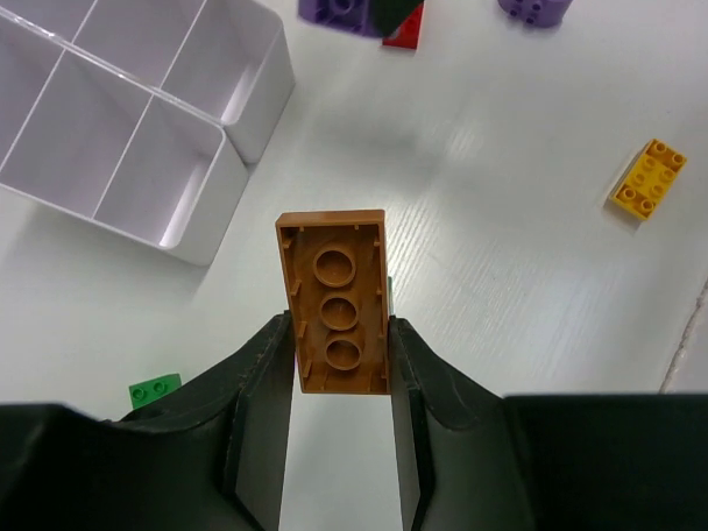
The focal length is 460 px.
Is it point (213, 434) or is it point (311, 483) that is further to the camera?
point (311, 483)

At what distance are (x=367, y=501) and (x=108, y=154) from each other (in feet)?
1.087

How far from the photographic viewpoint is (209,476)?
0.064m

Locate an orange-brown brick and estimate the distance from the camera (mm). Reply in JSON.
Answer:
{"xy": [332, 282], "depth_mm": 140}

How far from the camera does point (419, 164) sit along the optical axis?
0.382 meters

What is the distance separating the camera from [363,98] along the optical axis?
0.396 meters

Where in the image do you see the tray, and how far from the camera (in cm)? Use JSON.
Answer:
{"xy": [216, 198], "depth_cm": 33.6}

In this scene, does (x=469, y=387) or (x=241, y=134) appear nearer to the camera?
(x=469, y=387)

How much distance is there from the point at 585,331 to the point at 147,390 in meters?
0.336

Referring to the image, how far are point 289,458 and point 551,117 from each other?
35.0 cm

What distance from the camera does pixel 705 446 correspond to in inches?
1.23

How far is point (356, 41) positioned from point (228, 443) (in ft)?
1.328

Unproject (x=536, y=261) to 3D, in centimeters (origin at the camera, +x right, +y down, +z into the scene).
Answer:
(14.6, -0.3, 36.2)

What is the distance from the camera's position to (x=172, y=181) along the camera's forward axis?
0.361 metres

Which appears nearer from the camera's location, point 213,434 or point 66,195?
point 213,434

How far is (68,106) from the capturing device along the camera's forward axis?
0.305 m

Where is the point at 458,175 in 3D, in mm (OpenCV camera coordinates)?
(87, -75, 379)

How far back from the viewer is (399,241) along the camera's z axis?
37.0 cm

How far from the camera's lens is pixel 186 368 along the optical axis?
0.358 meters
